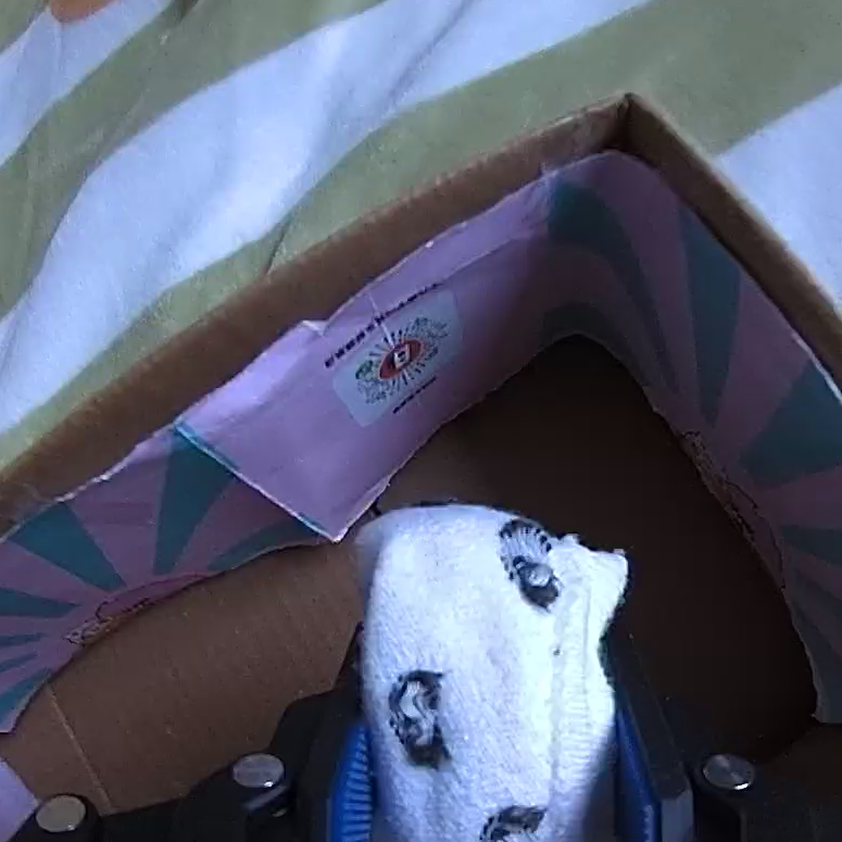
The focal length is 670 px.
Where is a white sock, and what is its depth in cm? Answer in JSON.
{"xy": [488, 694], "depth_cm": 8.5}
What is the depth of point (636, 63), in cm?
19.9
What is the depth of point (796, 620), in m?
0.163
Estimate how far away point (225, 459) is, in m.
0.120
